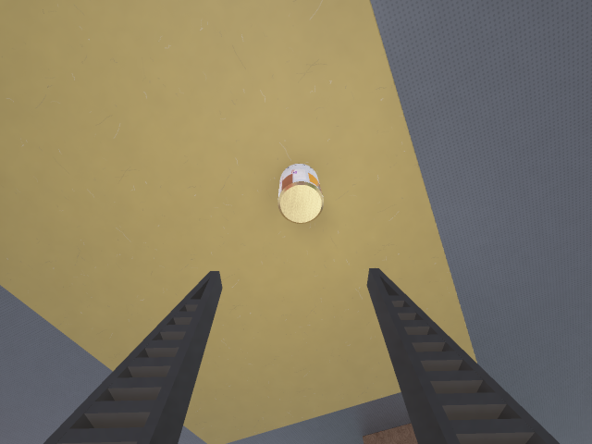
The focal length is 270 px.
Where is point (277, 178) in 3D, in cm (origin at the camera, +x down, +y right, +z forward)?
(-8.3, -3.7, 53.1)

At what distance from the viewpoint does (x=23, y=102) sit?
0.461 metres

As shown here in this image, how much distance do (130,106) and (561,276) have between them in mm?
2141

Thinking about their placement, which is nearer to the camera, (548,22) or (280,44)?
(280,44)

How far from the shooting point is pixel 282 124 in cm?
48.5

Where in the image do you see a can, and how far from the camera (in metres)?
(300, 194), 0.429 metres

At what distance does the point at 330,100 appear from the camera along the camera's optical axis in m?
0.468

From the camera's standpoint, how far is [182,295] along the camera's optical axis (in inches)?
26.10

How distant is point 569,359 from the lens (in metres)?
1.893

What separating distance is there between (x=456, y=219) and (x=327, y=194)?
1.103m

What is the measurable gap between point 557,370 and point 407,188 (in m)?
2.428

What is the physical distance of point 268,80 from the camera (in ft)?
1.486

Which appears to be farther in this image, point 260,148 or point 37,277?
point 37,277

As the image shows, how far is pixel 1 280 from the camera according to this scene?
63.2 centimetres

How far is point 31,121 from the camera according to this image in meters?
0.475

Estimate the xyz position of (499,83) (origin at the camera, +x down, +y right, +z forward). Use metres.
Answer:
(-0.549, 0.805, 1.088)

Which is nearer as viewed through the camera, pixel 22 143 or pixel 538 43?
pixel 22 143

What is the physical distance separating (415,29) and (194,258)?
109.7cm
